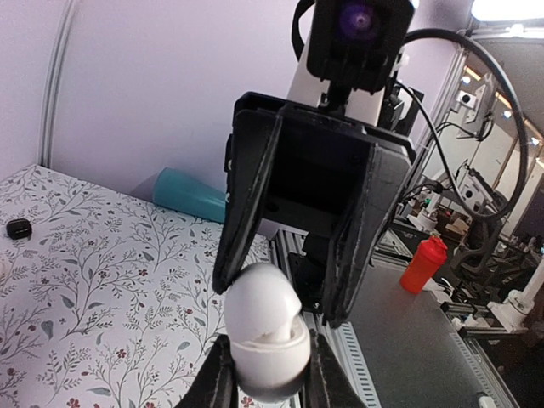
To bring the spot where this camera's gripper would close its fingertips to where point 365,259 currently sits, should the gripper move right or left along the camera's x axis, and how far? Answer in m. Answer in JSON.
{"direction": "right", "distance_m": 0.035}

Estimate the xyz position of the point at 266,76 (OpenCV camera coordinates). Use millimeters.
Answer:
(-7, -294, 651)

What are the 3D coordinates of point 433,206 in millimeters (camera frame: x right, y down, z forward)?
(811, 29, 1283)

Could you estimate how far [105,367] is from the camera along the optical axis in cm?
29.3

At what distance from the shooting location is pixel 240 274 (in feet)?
0.297

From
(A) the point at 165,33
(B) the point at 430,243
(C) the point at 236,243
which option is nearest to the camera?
(C) the point at 236,243

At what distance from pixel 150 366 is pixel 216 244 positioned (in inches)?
13.98

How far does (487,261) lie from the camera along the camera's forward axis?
2.076 metres

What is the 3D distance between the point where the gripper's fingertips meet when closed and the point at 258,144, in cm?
8.0

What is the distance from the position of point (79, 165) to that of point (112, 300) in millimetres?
489

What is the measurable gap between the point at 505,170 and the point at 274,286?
5.241m

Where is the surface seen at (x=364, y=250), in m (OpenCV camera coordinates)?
(0.035, 0.018, 0.102)

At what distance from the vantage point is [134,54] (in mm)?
598

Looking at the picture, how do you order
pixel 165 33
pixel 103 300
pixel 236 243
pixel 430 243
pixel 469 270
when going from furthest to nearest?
pixel 469 270 > pixel 430 243 > pixel 165 33 > pixel 103 300 > pixel 236 243

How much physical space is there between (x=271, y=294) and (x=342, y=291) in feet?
0.105

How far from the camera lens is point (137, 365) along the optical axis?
1.040 feet

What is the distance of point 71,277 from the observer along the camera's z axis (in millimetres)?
395

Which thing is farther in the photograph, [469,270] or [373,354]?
[469,270]

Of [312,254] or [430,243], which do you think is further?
[430,243]

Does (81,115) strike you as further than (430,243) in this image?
No

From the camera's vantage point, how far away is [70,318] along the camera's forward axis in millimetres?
330

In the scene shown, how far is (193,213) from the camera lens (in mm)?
719

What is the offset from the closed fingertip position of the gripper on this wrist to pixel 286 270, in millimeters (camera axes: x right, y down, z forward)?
(40, 111, 562)

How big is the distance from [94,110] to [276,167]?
27.79 inches

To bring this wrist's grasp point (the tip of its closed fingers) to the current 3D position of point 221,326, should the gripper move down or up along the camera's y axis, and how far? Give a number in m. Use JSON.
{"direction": "down", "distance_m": 0.156}

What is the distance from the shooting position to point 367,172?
0.118 m

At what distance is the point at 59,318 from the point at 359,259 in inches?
16.86
